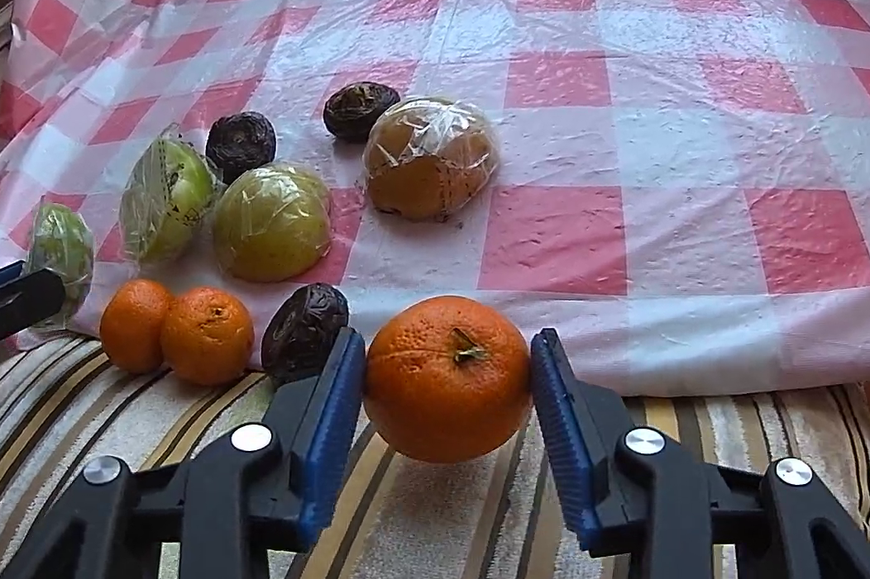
If the image were mirrored left to right before planning, on which side, left or right, would the dark wrinkled fruit seen at [303, 330] appear?
Options: right | left
Answer:
right
A scan reads the image's pixels row by row starting from the top. Which does it reach first, the dark wrinkled fruit seen at [303, 330] or the wrapped brown fruit seen at [430, 157]?
Options: the dark wrinkled fruit | the wrapped brown fruit
Answer:
the wrapped brown fruit
For a person standing where the camera is and facing the same way, which hand, right or left, is nearer to the red checked cloth seen at [608, 42]?
Options: left | right
Answer:
right
